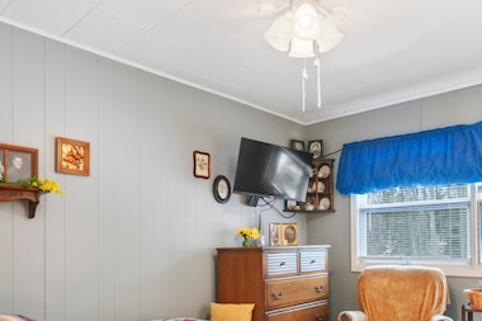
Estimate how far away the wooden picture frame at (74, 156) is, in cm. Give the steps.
Endpoints: (72, 139), (72, 175)
Physical size ≈ 24.5 cm
Apparent size = 175 - 139 = 36 px
Focal length ≈ 410 px
Depth = focal length × physical size / apparent size = 410 × 24.5 / 36 = 279.0 cm
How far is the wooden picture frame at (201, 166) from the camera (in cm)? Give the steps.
Endpoints: (201, 151), (201, 178)
Physical size ≈ 24.5 cm
Apparent size = 178 - 151 = 27 px
Depth = focal length × physical size / apparent size = 410 × 24.5 / 27 = 372.0 cm
